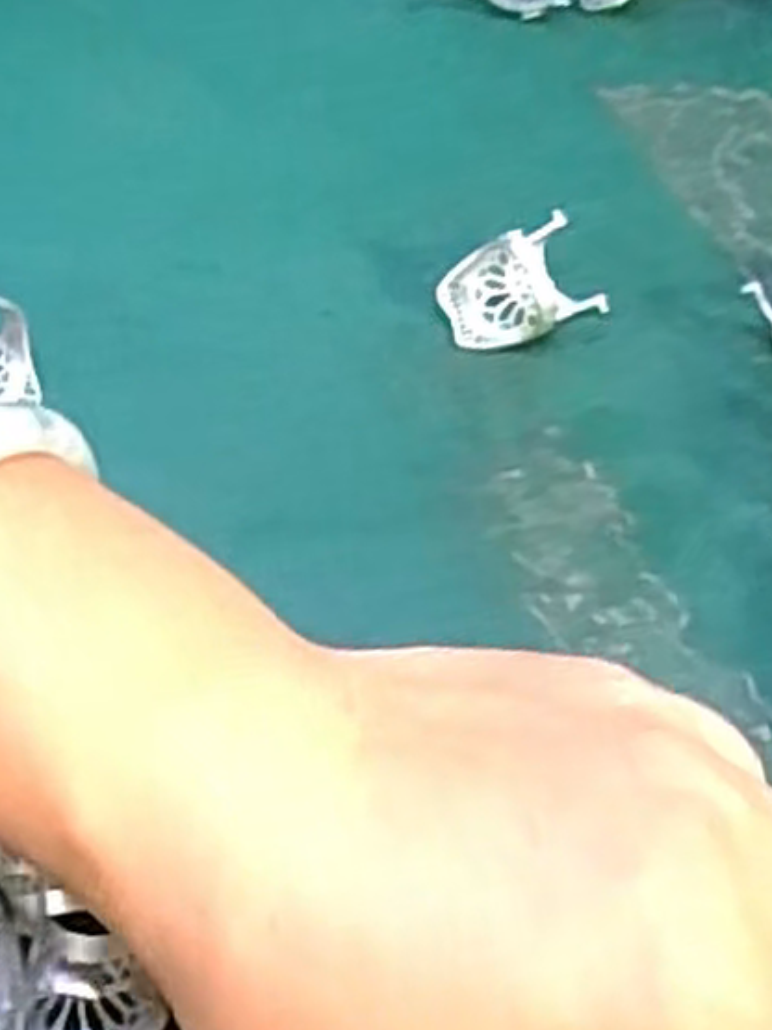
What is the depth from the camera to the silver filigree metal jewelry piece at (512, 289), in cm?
33.3
